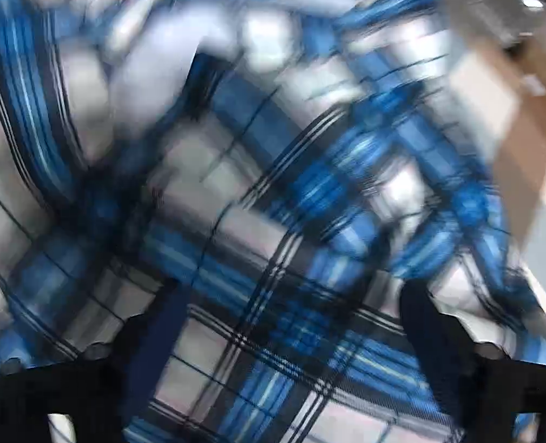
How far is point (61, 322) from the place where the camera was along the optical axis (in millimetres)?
147

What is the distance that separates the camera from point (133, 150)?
0.177 m

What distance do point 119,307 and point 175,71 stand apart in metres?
0.144

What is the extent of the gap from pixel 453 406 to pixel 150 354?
81mm

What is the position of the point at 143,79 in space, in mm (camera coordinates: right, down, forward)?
(-82, -86, 183)

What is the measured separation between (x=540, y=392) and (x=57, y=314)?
0.662ft

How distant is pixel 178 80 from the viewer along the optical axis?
18.8 cm

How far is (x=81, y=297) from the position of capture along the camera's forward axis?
15.4cm

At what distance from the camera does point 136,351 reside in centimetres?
7.6

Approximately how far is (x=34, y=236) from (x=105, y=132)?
7.4cm

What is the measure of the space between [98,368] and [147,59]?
18.6cm

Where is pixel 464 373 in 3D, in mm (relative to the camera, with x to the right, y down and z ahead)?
(46, 39, 66)

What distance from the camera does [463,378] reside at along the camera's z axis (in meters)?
0.066

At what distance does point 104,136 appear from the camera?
0.563ft

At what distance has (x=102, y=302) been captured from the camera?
15.7cm

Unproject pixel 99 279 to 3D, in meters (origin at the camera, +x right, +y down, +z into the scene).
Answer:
(-0.092, 0.033, 0.159)

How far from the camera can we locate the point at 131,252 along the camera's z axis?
166 mm
